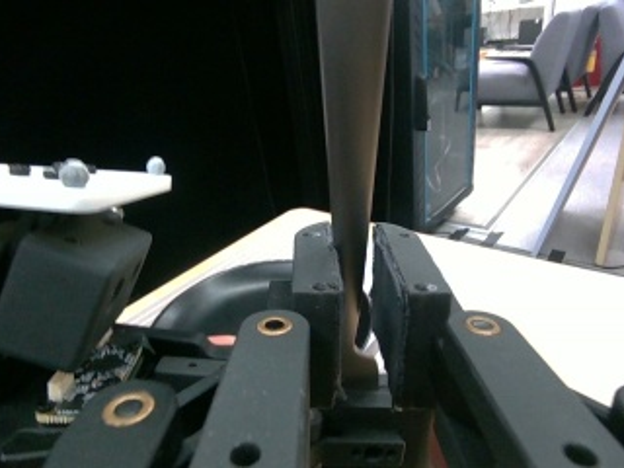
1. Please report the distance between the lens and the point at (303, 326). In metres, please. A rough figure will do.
0.07
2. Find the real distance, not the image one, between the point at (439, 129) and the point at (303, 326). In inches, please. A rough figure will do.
69
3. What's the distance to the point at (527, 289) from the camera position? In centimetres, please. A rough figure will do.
43
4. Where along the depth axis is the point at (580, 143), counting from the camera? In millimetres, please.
2650
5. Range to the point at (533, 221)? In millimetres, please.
1864
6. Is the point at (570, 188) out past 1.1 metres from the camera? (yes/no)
Yes
